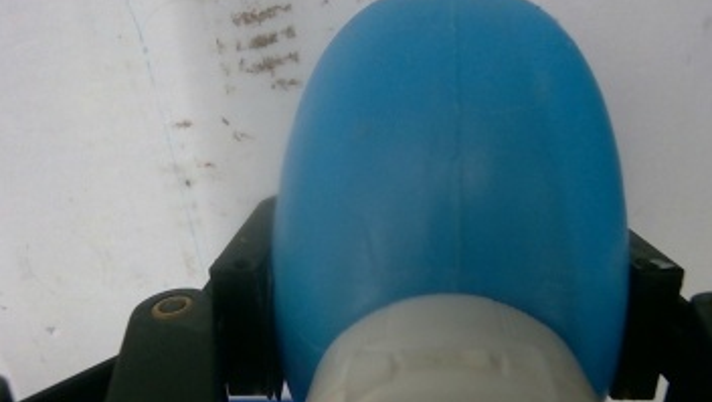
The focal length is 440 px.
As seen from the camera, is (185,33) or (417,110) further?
(185,33)

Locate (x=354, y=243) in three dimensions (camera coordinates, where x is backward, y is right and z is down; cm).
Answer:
(-6.9, 0.0, 0.7)

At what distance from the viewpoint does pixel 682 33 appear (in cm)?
18.2

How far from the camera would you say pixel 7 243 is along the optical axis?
0.899 feet

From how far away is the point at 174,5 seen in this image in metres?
0.21

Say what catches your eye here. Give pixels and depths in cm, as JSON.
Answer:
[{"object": "bottle", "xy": [452, 152], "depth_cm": 6.8}]

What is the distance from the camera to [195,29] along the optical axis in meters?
0.21

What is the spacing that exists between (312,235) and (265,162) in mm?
166

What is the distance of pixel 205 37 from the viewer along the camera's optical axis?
0.700 feet

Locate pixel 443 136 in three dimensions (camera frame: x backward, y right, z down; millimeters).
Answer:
(-69, 14, -10)

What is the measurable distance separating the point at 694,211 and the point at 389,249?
0.705 ft

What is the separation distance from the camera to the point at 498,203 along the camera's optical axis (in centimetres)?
6.7

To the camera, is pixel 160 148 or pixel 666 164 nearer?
pixel 666 164

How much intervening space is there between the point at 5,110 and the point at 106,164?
59mm

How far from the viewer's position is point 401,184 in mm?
68

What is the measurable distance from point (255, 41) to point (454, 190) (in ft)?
0.57

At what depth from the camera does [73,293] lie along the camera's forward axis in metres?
0.28

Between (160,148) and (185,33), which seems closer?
(185,33)
